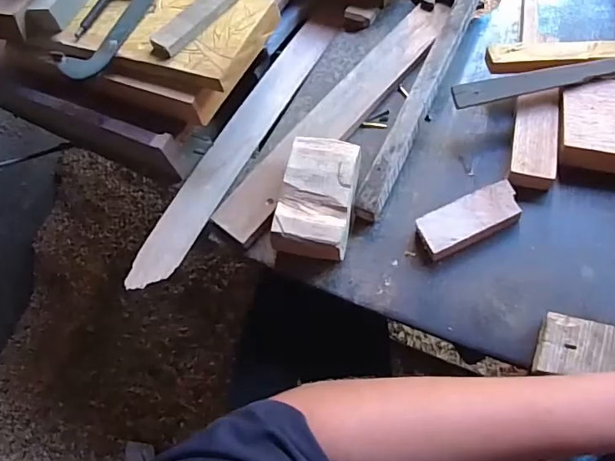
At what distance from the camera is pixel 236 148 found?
0.517m

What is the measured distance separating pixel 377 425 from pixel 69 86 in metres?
0.486

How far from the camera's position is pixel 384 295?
0.419 m

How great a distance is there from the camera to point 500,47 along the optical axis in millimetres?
441

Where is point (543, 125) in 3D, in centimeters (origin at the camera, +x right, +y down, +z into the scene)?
(21.5, -9.4, 42.8)

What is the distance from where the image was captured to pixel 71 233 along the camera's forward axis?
1.168 m

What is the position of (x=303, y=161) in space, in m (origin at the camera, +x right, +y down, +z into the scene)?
(-0.003, -0.058, 0.429)

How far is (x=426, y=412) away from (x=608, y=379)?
0.116 meters

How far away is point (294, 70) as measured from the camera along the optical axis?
0.548 metres

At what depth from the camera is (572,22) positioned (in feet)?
1.643

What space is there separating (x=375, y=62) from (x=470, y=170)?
0.501 ft

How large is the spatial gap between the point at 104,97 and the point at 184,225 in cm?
17.3

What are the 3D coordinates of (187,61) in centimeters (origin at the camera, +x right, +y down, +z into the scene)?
(-11.4, -15.4, 45.0)

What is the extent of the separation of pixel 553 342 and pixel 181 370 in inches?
36.46

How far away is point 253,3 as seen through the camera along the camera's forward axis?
469 mm

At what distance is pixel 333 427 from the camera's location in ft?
0.961

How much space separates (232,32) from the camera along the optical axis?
45.5 cm

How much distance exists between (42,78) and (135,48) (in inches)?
6.41
